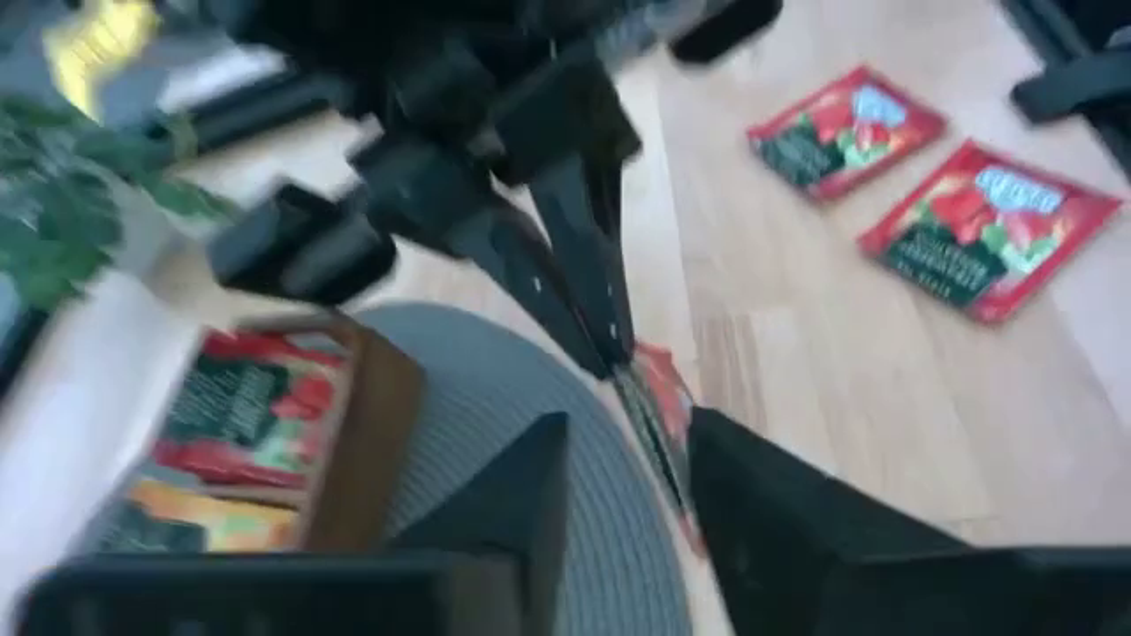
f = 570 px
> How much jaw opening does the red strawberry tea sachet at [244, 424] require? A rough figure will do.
3 inches
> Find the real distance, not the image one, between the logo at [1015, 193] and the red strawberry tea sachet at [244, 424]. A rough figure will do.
14 inches
